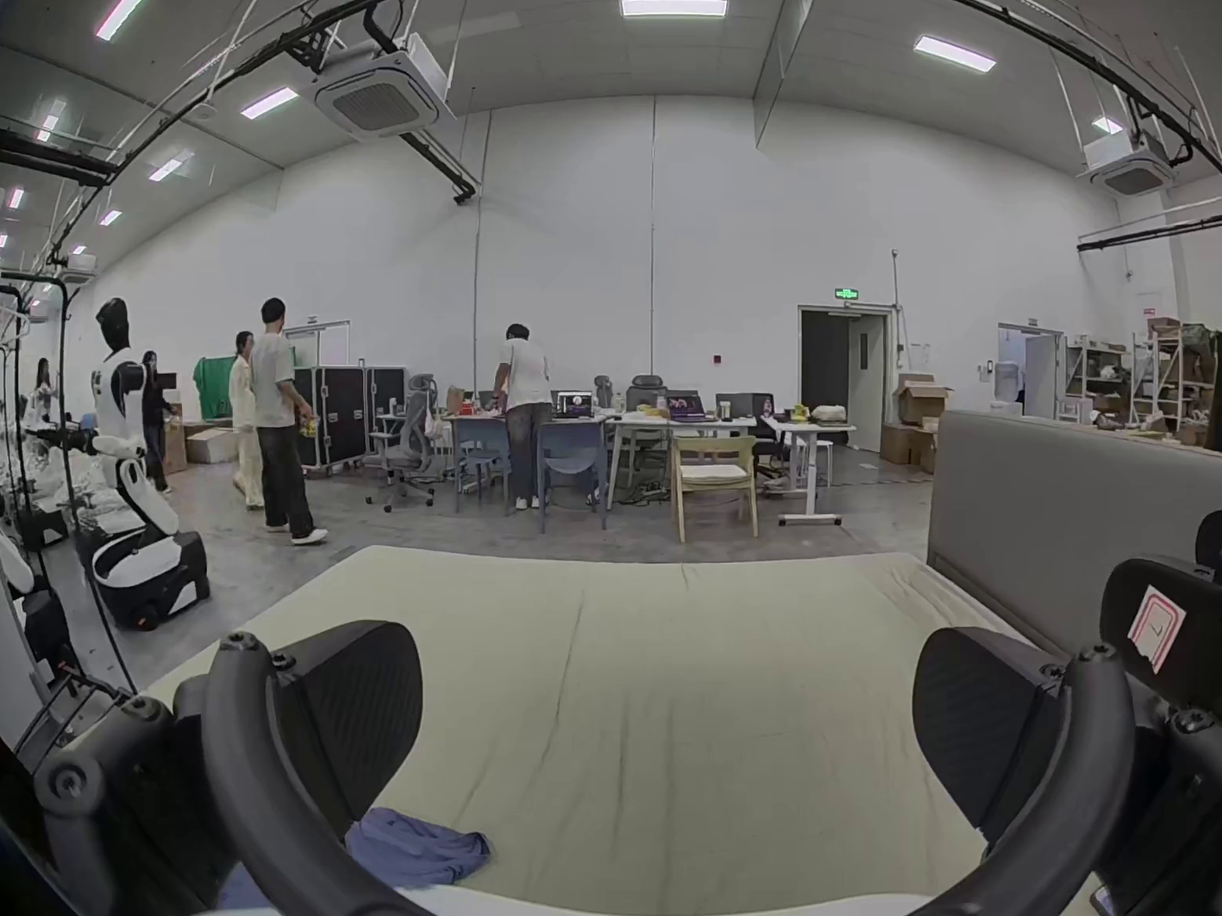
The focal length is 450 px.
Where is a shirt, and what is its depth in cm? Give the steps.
Pixel: (527, 382)
Edge pixels: (520, 338), (530, 404)
Size in pixels = √((530 − 520)² + (404 − 338)²) = 67 px
Physical size ≈ 54.0 cm
Depth = focal length × physical size / size in pixels = 450 × 54.0 / 67 = 362.7 cm
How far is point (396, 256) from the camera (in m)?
5.778
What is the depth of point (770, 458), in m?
4.758
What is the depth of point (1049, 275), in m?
5.973
